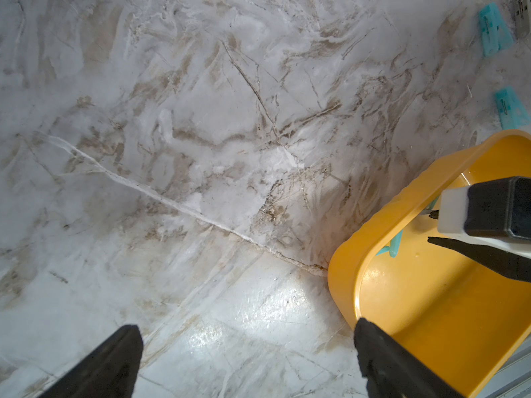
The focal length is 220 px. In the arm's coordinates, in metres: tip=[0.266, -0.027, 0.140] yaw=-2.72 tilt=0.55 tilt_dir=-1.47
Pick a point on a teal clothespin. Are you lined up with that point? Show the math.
Teal clothespin: at (513, 113)
Where the gripper would land: (224, 268)
Gap right in the image ~ 0.361 m
Gap up in the image ~ 0.169 m
Image right, in the arm's axes = (cos(yaw), sin(yaw)) = (cos(-2.72), sin(-2.72)) = (-0.912, -0.409)
Image up, in the arm's axes = (-sin(yaw), cos(yaw)) = (0.409, -0.912)
Move = gap right * image right + gap up * image up = 0.361 * (-0.912, -0.409) + 0.169 * (0.409, -0.912) = (-0.260, -0.302) m
Target = tip + move = (0.266, -0.027) + (-0.260, -0.302) = (0.006, -0.329) m
Distance to move = sqrt((-0.260)**2 + (-0.302)**2) = 0.399 m
Lined up (within 0.02 m)? 0.399 >= 0.02, so no
